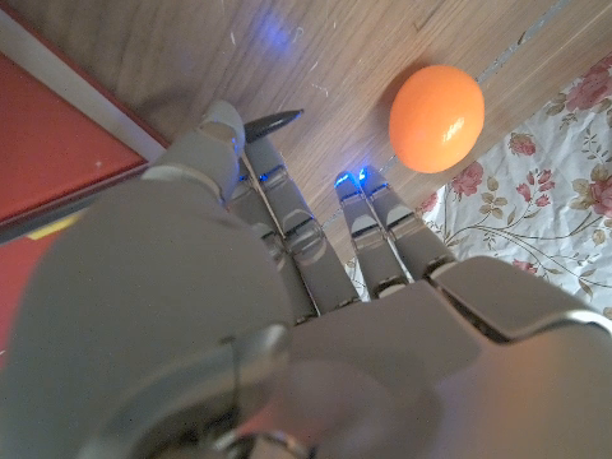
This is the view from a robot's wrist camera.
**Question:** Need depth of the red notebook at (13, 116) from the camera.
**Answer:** 10.2 cm

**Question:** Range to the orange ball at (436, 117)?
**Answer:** 20.0 cm

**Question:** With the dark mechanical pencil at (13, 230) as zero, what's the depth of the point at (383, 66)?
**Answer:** 7.4 cm

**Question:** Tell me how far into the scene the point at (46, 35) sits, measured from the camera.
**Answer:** 12.1 cm

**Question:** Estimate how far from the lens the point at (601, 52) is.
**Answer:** 37.1 cm

